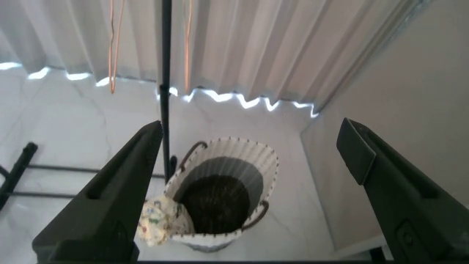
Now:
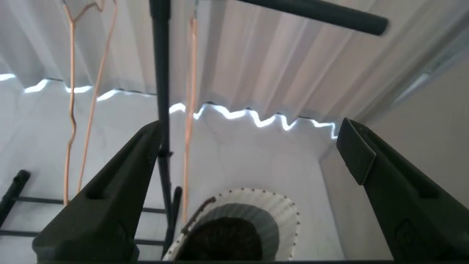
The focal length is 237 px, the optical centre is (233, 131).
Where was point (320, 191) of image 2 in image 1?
[302, 161]
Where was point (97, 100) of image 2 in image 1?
[96, 85]
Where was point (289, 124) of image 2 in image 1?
[272, 105]
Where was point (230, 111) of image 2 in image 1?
[218, 93]
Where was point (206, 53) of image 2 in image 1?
[195, 36]
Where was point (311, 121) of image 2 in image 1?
[293, 103]
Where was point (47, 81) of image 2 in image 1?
[48, 69]
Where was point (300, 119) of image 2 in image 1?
[283, 102]
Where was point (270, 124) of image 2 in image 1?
[255, 105]
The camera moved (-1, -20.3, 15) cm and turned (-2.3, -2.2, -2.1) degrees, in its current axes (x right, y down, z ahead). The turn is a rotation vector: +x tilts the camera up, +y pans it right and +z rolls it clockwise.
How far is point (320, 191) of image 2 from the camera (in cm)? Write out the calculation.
Same point in image 1: (302, 161)
Lens distortion: small
Corrected for the turn = (302, 161) rotated by (2.3, 2.2, 2.1) degrees = (311, 154)
Disparity in y = 154 - 191 = -37 px
Pixels from centre = 154 - 131 = 23 px
Depth = (focal length * move down - pixels from centre * move ahead) / disparity = (237 * (-20.3) - 23 * 15) / (-37) = (-4811.1 - 345) / (-37) = -5156.1 / (-37) = 139.4 cm
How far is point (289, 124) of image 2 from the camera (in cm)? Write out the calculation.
Same point in image 1: (272, 105)
Lens distortion: small
Corrected for the turn = (272, 105) rotated by (2.3, 2.2, 2.1) degrees = (283, 97)
Disparity in y = 97 - 124 = -27 px
Pixels from centre = 97 - 131 = -34 px
Depth = (focal length * move down - pixels from centre * move ahead) / disparity = (237 * (-20.3) - (-34) * 15) / (-27) = (-4811.1 - (-510)) / (-27) = -4301.1 / (-27) = 159.3 cm
